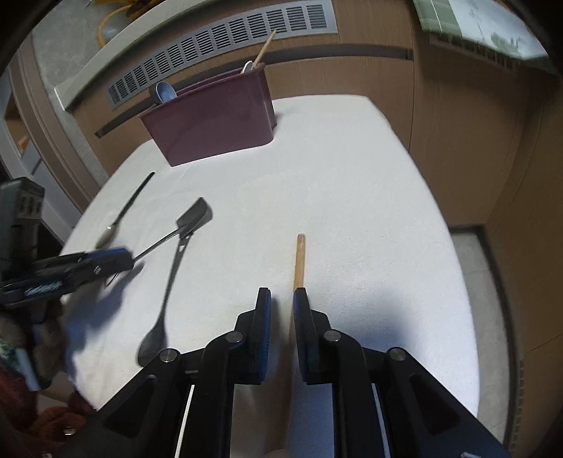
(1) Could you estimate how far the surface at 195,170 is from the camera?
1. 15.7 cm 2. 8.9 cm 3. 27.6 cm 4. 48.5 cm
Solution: 3.
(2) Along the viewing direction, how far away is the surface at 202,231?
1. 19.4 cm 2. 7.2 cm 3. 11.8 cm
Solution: 1.
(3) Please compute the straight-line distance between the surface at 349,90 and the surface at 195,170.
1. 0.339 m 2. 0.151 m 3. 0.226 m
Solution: 1.
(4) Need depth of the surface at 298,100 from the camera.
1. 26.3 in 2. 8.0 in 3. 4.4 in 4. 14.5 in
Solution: 4.
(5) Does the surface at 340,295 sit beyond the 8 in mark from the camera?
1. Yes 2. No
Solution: 2.
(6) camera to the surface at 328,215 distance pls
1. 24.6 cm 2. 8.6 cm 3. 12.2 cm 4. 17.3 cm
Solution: 4.
